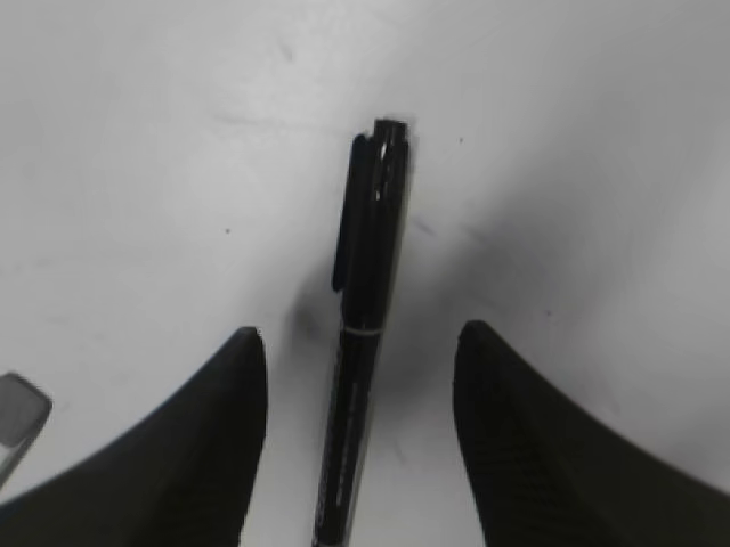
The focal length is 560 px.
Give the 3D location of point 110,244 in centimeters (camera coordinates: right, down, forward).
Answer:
(-5.9, -0.2, 12.9)

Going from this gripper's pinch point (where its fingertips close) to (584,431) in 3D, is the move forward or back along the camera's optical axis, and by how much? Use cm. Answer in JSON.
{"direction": "back", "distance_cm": 4.2}

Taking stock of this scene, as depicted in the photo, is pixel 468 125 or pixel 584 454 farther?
pixel 468 125

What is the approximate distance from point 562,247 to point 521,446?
5.6 centimetres

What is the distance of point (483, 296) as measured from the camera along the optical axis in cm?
12.8

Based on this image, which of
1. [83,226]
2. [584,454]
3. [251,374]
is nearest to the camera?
[584,454]

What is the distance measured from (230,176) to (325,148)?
0.022 meters

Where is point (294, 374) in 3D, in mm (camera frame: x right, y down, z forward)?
(-18, 29, 135)

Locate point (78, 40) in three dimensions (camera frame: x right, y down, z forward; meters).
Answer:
(-0.060, -0.044, 0.117)

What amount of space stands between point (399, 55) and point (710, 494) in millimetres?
91

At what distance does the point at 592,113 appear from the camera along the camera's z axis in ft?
0.379

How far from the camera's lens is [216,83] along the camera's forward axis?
0.118 m

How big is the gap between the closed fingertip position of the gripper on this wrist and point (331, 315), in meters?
0.016

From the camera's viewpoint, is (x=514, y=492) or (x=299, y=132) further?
(x=299, y=132)

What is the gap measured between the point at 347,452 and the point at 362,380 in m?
0.019

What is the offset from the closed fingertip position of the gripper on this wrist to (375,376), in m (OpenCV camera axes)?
(0.003, 0.004, 0.012)

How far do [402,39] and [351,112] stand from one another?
0.058ft

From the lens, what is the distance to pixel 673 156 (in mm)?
117

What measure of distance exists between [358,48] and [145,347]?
0.085 m

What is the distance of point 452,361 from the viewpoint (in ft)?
0.437

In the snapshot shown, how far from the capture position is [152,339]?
135mm

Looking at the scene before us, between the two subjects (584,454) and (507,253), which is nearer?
(584,454)

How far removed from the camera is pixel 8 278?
133mm

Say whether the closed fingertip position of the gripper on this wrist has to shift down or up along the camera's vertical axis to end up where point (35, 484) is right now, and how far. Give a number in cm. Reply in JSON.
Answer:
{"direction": "down", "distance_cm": 3.6}

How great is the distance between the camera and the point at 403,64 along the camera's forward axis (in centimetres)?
11.5

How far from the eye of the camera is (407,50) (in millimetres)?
114

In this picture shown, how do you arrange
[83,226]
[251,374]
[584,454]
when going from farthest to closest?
[83,226] → [251,374] → [584,454]
